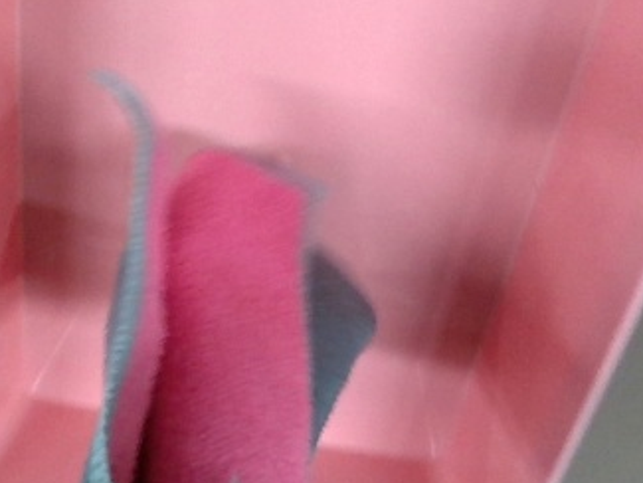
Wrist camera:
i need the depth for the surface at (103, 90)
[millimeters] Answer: 315 mm.
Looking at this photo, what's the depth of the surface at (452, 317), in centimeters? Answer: 36.2 cm.
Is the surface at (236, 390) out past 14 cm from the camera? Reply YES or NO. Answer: YES.
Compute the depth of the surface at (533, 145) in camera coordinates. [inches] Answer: 12.8 in.
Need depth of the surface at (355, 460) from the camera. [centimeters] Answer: 39.1 cm.
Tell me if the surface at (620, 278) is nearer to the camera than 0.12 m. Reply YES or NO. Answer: NO.
